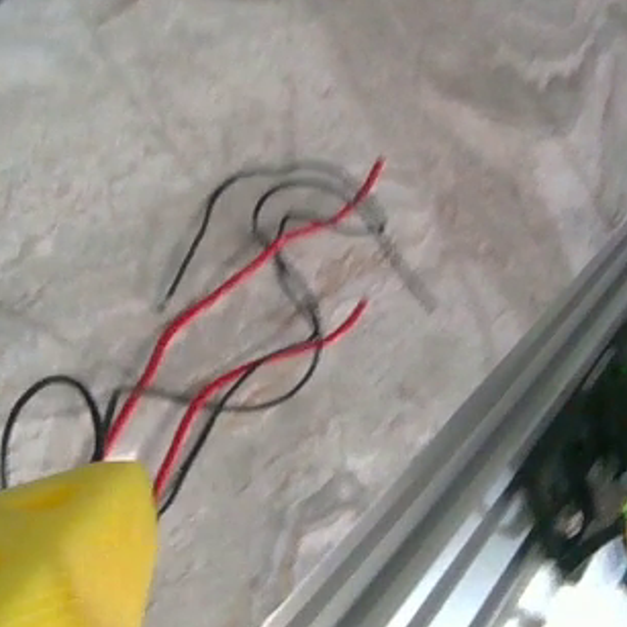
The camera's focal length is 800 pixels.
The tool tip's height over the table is 139 millimetres.
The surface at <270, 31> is 0 millimetres above the table.
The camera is 200 millimetres above the table.
